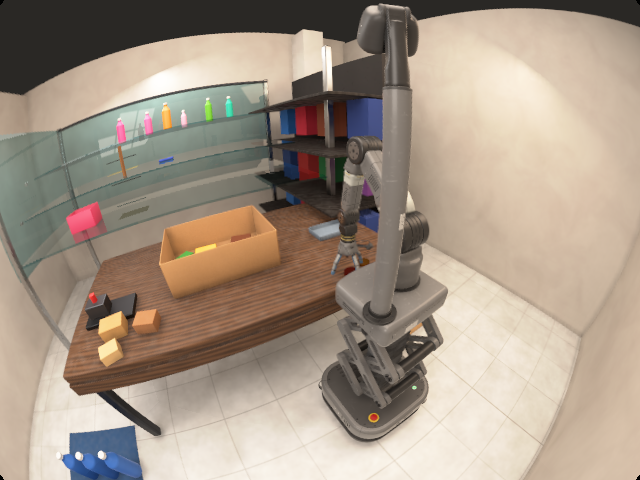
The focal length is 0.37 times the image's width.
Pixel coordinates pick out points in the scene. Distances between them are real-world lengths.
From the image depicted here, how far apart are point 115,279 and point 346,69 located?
219.4 centimetres

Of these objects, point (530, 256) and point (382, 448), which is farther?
point (530, 256)

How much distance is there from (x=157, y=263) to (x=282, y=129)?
175.2 cm

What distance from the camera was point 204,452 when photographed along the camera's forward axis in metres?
0.796

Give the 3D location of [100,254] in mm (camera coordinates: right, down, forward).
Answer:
(-2801, 185, 2136)

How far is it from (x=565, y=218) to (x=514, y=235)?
20.74 inches

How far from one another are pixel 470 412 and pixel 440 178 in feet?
6.886

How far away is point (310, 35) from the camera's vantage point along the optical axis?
6.965ft

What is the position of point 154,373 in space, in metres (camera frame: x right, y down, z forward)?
(-0.601, 0.484, 0.626)

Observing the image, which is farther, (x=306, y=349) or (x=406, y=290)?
(x=306, y=349)

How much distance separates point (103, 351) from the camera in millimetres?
533

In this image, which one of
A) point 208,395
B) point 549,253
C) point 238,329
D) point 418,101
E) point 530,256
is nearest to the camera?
point 238,329

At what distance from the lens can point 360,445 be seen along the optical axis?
2.888ft

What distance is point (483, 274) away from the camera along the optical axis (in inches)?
78.92

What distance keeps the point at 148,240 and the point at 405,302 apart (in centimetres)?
303.5

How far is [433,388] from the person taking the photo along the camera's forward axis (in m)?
1.122

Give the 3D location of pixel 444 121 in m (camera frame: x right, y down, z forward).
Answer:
(1.218, -1.159, 1.920)

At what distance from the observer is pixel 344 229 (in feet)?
2.887

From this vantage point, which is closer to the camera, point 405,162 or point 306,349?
point 405,162

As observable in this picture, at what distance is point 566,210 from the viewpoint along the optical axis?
3.705 feet

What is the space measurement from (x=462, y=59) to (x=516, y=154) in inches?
39.09

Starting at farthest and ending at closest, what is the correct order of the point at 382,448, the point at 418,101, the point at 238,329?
1. the point at 418,101
2. the point at 382,448
3. the point at 238,329

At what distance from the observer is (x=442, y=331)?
4.928ft
